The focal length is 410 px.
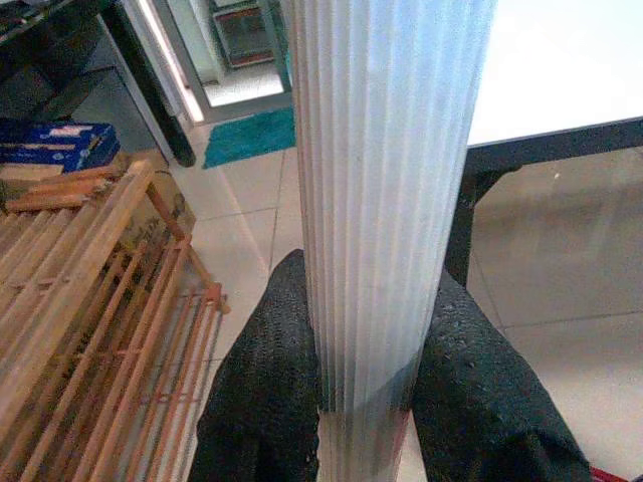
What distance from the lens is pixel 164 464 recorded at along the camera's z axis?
2.563 ft

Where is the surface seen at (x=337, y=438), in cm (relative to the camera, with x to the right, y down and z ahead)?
(0.4, 4.2, 8.4)

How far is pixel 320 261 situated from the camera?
2.40 inches

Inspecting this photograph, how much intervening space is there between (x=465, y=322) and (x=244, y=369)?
3.7cm

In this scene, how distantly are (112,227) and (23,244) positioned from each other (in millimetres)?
166

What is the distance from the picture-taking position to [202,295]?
39.78 inches

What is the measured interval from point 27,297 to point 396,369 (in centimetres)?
66.9

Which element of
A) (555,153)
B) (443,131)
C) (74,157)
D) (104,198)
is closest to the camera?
(443,131)

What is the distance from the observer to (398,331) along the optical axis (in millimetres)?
63

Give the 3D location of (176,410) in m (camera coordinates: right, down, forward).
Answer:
(-0.303, 0.365, 0.853)

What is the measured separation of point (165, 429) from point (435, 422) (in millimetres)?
855

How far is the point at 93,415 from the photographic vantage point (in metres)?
0.648

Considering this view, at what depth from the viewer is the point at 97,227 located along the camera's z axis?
2.177ft

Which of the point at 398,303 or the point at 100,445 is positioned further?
the point at 100,445

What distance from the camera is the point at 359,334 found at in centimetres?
6.3

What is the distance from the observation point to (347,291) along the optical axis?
60 millimetres

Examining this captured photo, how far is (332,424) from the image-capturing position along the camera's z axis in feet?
0.266

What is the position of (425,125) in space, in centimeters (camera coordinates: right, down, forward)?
(1.3, -1.4, 5.0)

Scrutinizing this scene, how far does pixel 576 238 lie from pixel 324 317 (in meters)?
1.080

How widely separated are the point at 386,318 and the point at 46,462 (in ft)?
2.499

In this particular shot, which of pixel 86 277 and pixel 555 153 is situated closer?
pixel 555 153

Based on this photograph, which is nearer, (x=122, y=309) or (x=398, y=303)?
(x=398, y=303)

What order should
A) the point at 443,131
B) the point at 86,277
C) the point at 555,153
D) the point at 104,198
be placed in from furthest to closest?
1. the point at 104,198
2. the point at 86,277
3. the point at 555,153
4. the point at 443,131
